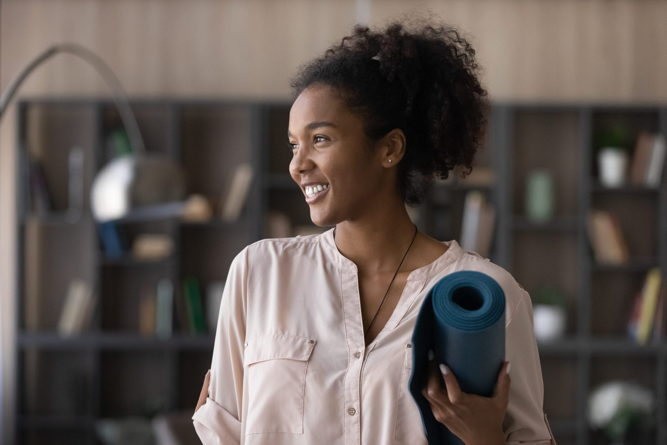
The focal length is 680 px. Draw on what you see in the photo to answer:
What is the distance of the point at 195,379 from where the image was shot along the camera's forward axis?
14.6 ft

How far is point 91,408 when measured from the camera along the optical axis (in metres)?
4.27

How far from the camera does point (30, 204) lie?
169 inches

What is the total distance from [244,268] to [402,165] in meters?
0.38

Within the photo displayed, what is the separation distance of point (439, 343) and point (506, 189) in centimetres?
347

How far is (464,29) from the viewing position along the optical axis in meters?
4.47

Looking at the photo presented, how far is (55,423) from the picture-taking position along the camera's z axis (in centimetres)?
429

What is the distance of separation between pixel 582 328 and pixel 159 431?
2618 millimetres

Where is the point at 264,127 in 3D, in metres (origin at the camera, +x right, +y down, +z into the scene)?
(-0.43, -0.60, 4.29)

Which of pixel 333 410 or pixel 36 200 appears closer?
pixel 333 410

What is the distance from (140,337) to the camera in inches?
164

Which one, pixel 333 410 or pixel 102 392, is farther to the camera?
pixel 102 392

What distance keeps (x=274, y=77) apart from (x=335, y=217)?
3.43 meters

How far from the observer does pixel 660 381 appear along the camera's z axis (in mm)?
4230

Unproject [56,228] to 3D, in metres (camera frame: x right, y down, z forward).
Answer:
(-1.83, 0.04, 4.50)

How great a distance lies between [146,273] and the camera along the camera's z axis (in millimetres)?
4473

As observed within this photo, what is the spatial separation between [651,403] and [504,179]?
157 cm

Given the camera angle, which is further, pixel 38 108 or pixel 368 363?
pixel 38 108

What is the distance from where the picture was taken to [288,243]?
4.64 ft

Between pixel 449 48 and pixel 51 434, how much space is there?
407cm

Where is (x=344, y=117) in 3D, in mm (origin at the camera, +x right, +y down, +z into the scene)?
(20, -197, 1277)
